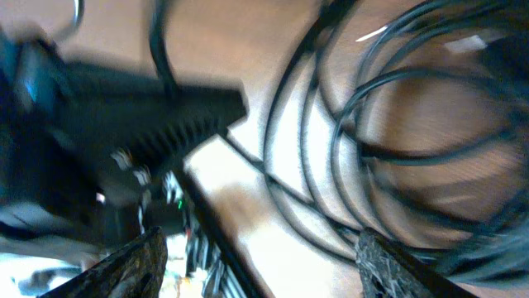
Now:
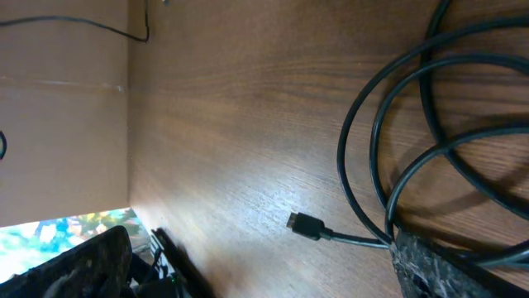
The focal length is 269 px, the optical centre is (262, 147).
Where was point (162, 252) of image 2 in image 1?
[171, 170]
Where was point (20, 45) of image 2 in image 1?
out of view
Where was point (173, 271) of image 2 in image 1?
[181, 192]
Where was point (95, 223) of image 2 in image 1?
hidden
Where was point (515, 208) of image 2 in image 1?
moved
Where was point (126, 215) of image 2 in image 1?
hidden
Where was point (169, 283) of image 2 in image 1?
[176, 206]
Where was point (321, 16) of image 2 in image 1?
out of view
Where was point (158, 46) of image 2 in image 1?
out of view
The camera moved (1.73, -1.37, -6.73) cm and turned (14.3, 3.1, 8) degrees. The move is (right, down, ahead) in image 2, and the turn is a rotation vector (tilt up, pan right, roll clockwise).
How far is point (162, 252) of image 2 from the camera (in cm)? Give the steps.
Match in image 1: (171, 170)
Lens distortion: small
Without the rotation = (171, 170) rotated by (-14.3, -3.1, -8) degrees = (158, 257)
Disparity in y = 257 - 252 = 5 px, too small to triangulate
Depth by eye ~ 55.7 cm
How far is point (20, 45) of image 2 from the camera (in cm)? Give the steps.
Match in image 1: out of view, so can't triangulate
Depth by eye ~ 70.7 cm
